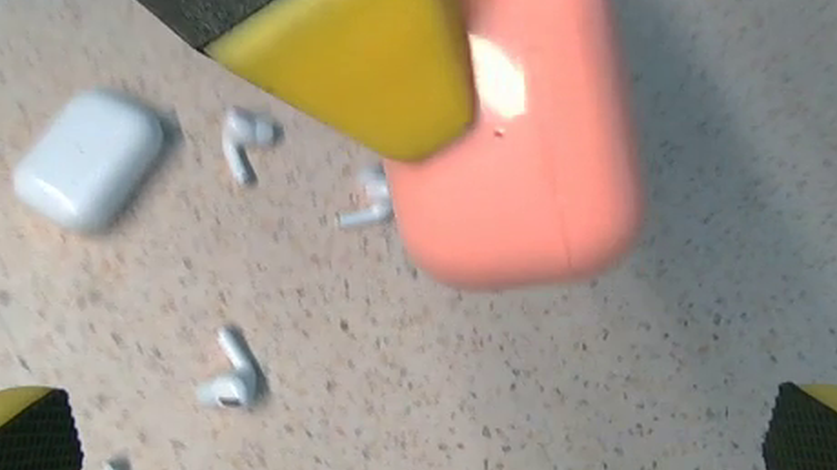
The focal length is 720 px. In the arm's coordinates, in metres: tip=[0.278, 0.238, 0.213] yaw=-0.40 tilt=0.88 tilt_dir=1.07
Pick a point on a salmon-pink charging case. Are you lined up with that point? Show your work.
Salmon-pink charging case: pixel (530, 201)
Where the gripper would land if it went straight down: (360, 455)
Error right in the image: about 0.020 m
Error up in the image: about 0.035 m
Image right, in the arm's axes = (cos(yaw), sin(yaw)) = (cos(-0.40), sin(-0.40)) = (0.921, -0.389)
Image up, in the arm's axes = (-sin(yaw), cos(yaw)) = (0.389, 0.921)
Move = error right * image right + error up * image up = 0.020 * (0.921, -0.389) + 0.035 * (0.389, 0.921) = (0.032, 0.024) m
Target = tip + move = (0.278, 0.238) + (0.032, 0.024) = (0.310, 0.262) m
Distance to move = sqrt(0.032^2 + 0.024^2) = 0.040 m
Lined up (within 0.02 m)? 0.040 >= 0.02, so no
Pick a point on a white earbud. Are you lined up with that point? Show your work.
White earbud: pixel (244, 128)
Where the gripper would land if it went straight down: (360, 455)
Error right in the image: about -0.053 m
Error up in the image: about 0.132 m
Image right, in the arm's axes = (cos(yaw), sin(yaw)) = (cos(-0.40), sin(-0.40)) = (0.921, -0.389)
Image up, in the arm's axes = (-sin(yaw), cos(yaw)) = (0.389, 0.921)
Move = error right * image right + error up * image up = -0.053 * (0.921, -0.389) + 0.132 * (0.389, 0.921) = (0.003, 0.142) m
Target = tip + move = (0.278, 0.238) + (0.003, 0.142) = (0.281, 0.380) m
Distance to move = sqrt(0.003^2 + 0.142^2) = 0.142 m
Lined up (within 0.02 m)? 0.142 >= 0.02, so no
